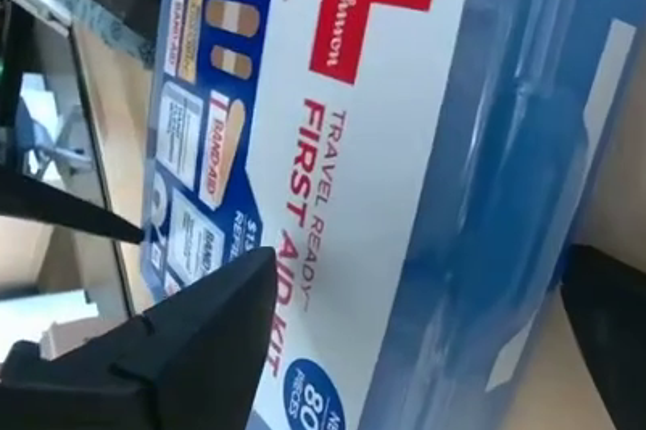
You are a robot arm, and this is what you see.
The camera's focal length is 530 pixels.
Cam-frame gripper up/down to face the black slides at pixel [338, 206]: Not visible
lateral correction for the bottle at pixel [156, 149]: No bottle in view
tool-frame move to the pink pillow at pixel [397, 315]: Not in frame
box pixel: [401, 140]
